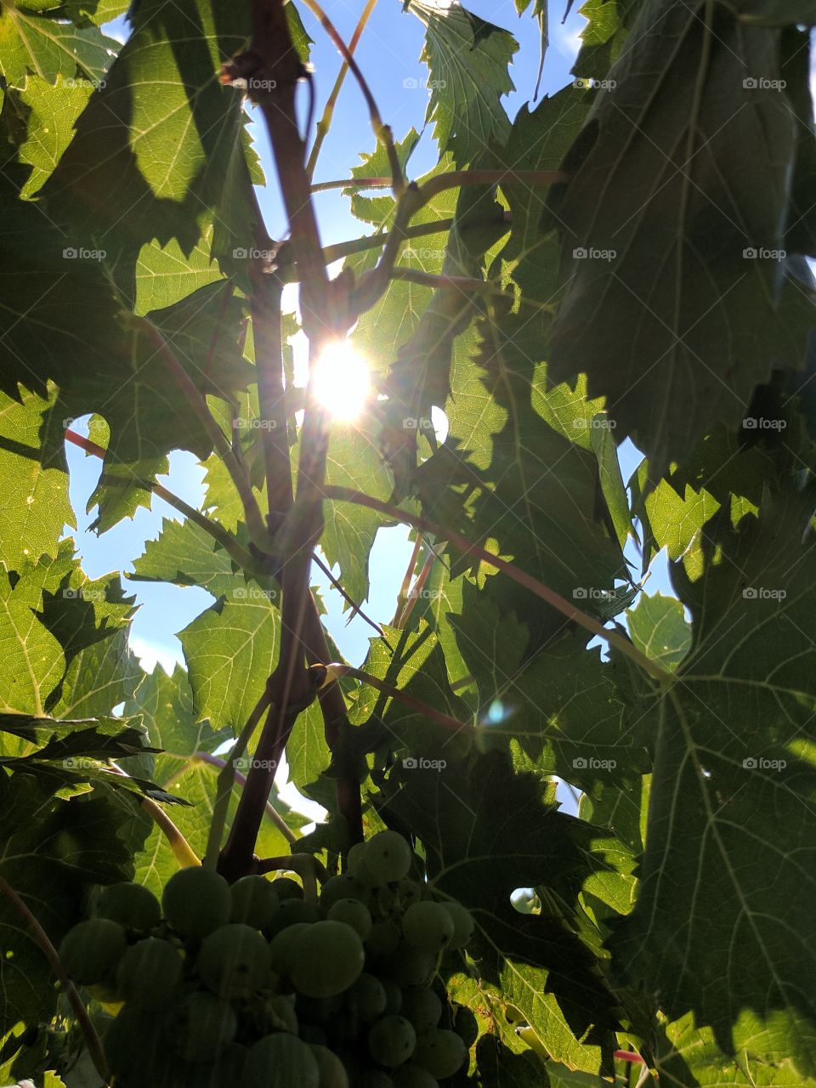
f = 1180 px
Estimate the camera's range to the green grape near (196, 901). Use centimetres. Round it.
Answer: It's about 25 cm away.
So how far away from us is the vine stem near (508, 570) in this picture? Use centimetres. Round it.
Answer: Approximately 30 cm.
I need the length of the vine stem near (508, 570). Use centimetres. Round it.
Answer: 10 cm.
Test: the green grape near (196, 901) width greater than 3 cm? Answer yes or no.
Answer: No
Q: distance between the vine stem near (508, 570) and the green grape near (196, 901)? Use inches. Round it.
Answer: Estimated: 4 in.
